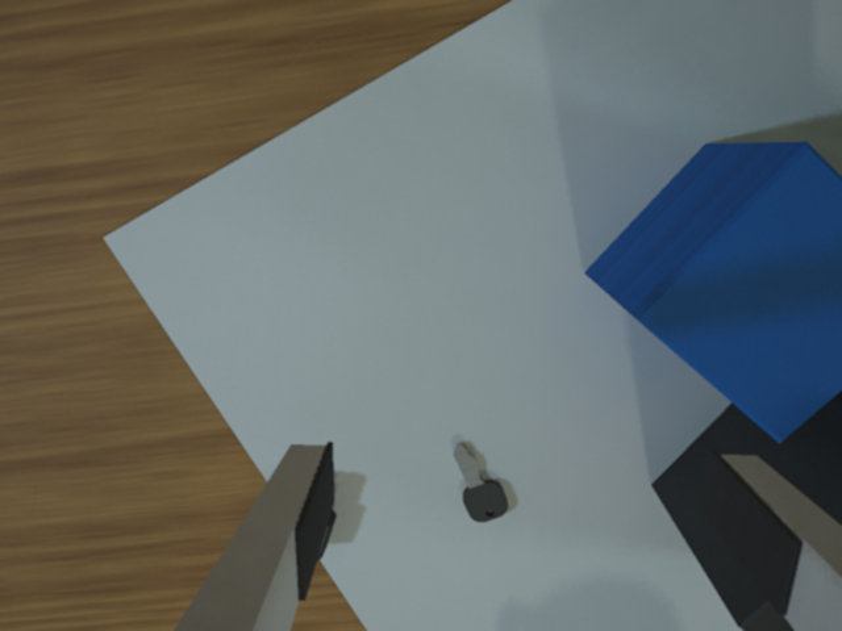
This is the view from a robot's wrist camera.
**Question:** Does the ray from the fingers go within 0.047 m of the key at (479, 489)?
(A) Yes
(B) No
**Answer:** (B)

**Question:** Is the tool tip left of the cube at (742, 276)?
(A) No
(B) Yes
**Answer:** (B)

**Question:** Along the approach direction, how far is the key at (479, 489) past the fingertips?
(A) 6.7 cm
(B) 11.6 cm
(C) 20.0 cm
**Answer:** (B)

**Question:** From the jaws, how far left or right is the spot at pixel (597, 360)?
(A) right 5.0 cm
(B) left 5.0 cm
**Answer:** (A)

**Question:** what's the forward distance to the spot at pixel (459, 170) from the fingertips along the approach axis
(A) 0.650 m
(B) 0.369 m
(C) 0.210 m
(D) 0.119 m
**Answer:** (D)

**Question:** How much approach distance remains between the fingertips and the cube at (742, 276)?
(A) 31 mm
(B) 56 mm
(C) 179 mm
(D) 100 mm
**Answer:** (B)

